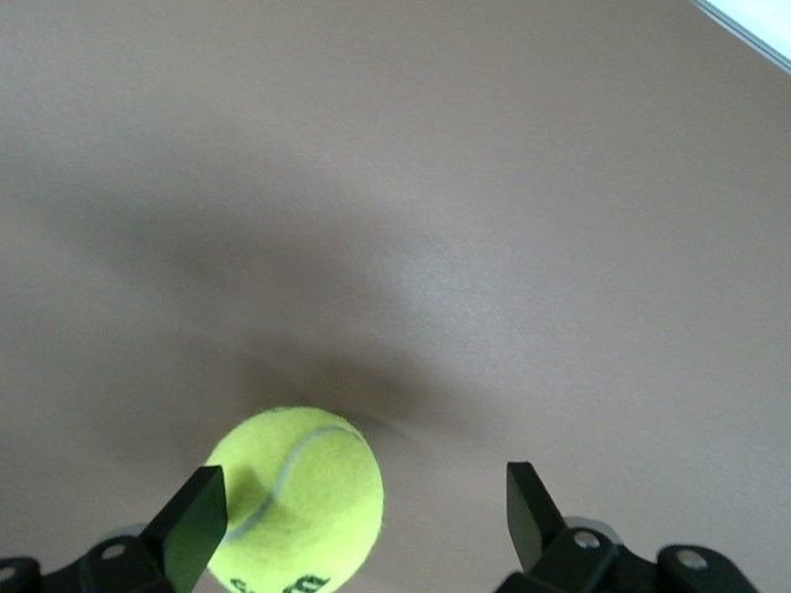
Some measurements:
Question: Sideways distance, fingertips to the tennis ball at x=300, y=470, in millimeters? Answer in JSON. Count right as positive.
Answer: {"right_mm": -21}

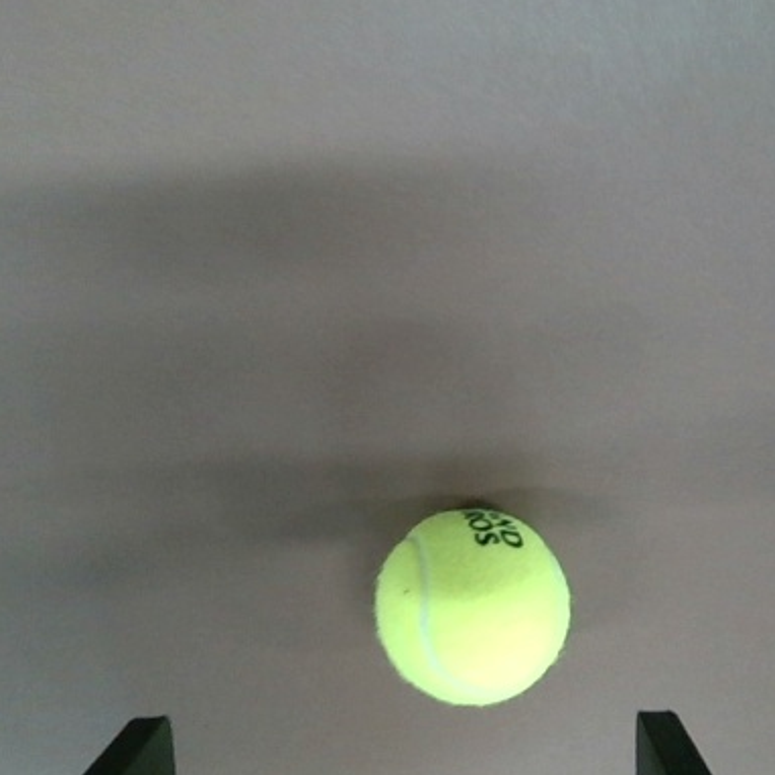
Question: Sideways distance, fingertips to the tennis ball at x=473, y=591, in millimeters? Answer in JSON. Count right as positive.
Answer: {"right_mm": 17}

